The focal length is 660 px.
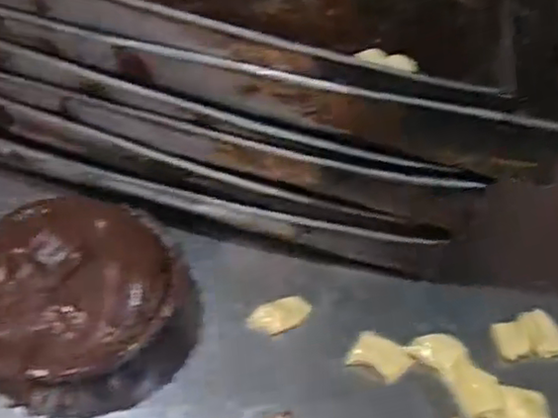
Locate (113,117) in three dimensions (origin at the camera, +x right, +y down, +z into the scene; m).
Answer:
(-0.152, -0.085, 0.610)

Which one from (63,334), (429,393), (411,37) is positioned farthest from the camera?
(411,37)

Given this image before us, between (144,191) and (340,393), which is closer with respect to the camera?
(340,393)

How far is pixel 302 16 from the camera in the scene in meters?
0.676

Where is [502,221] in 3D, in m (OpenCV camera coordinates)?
(0.203, 0.012, 0.588)

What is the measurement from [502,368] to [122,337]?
0.338 m

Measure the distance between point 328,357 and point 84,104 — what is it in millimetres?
321

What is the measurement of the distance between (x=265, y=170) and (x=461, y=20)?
0.975 feet

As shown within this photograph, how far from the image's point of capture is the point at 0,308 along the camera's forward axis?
0.515 meters

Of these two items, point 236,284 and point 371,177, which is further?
point 236,284

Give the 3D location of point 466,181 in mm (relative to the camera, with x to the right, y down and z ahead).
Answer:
(161, -24, 555)

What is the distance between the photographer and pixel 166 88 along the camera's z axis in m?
0.559

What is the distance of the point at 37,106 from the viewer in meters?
0.630

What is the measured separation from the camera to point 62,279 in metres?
0.540

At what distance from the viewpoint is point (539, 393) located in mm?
554

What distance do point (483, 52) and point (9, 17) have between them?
467 millimetres

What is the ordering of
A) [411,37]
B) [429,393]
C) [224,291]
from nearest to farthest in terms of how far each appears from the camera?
[429,393], [224,291], [411,37]

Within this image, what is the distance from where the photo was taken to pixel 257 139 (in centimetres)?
57.3

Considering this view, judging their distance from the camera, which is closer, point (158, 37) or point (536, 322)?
point (158, 37)

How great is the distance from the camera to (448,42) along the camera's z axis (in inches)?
27.66

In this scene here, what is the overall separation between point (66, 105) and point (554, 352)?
1.642 feet

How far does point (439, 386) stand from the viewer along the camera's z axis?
22.22 inches

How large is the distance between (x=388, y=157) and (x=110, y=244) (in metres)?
0.246
